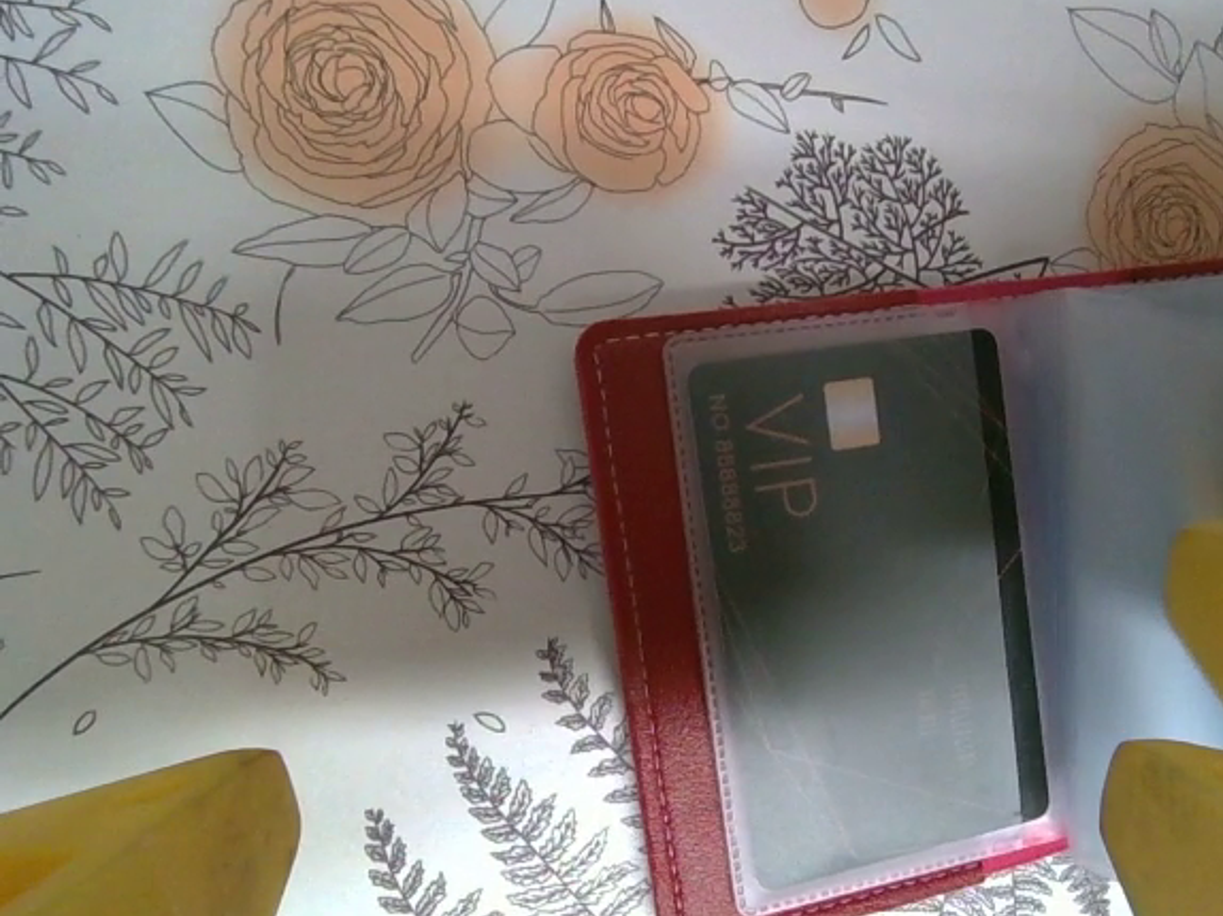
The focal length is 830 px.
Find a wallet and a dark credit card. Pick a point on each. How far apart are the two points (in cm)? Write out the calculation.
Wallet: pixel (891, 514), depth: about 13.6 cm
Dark credit card: pixel (878, 684), depth: about 13.7 cm
Difference in the image plane: about 2.8 cm
Depth difference = 13.7 - 13.6 = 0.1 cm
Straight-line distance = sqrt(difference in the image plane^2 + depth difference^2) = sqrt(2.8^2 + 0.1^2) = 2.8 cm
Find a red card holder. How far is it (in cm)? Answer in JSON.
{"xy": [623, 354], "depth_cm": 12.8}
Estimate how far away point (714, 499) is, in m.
0.130
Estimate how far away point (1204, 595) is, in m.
0.112
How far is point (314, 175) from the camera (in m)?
0.125
